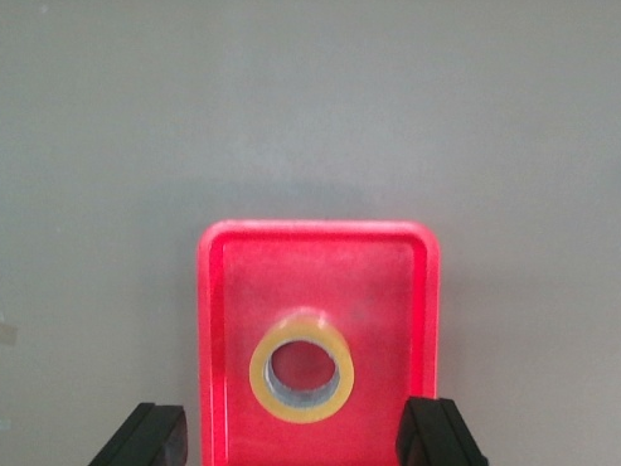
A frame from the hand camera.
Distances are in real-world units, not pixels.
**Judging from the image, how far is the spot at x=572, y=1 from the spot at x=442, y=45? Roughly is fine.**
15 centimeters.

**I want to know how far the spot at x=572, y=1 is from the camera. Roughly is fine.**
54 centimeters.

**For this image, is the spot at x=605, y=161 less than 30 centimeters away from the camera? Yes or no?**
No.

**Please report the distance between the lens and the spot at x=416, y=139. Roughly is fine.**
55 centimeters.

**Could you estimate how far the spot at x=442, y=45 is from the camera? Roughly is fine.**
55 centimeters.

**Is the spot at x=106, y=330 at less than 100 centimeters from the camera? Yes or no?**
Yes.

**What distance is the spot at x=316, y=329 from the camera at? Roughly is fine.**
53 centimeters.

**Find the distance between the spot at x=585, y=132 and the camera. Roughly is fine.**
55 centimeters.

